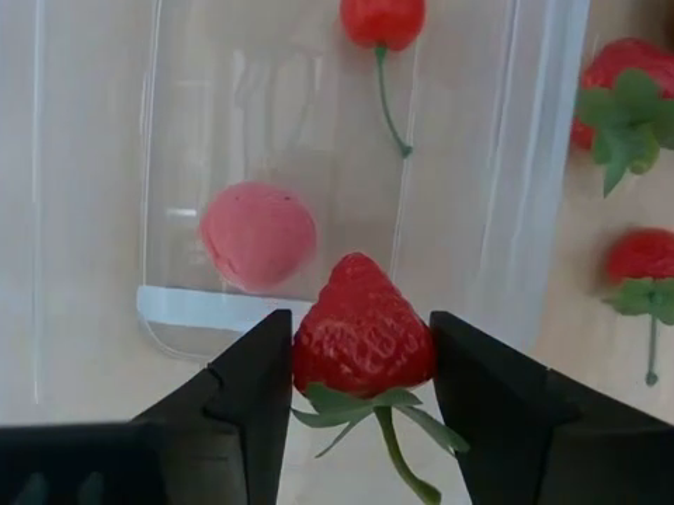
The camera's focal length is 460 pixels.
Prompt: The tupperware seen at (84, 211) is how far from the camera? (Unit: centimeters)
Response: Approximately 13.9 centimeters.

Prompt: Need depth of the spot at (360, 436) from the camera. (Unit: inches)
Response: Maybe 6.2 inches.

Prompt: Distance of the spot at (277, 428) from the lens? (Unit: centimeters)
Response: The camera is 7.9 centimeters from the spot at (277, 428).

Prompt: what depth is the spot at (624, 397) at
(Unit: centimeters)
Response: Somewhere near 16.5 centimeters.

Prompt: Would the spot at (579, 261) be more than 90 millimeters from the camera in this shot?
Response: yep

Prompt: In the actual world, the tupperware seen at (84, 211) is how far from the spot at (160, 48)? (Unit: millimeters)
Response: About 55 millimeters apart.

